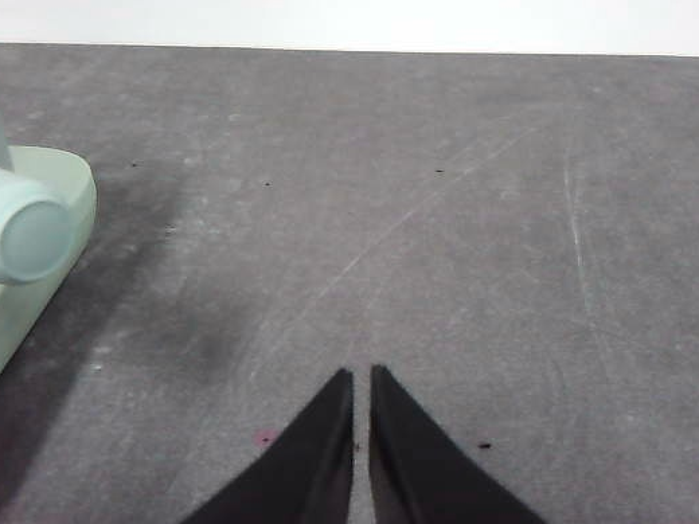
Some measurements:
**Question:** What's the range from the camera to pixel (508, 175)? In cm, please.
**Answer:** approximately 44 cm

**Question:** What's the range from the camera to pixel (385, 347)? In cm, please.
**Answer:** approximately 30 cm

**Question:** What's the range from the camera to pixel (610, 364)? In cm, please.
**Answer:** approximately 29 cm

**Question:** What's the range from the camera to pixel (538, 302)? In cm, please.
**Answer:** approximately 32 cm

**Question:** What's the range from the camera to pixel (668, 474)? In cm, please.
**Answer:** approximately 24 cm

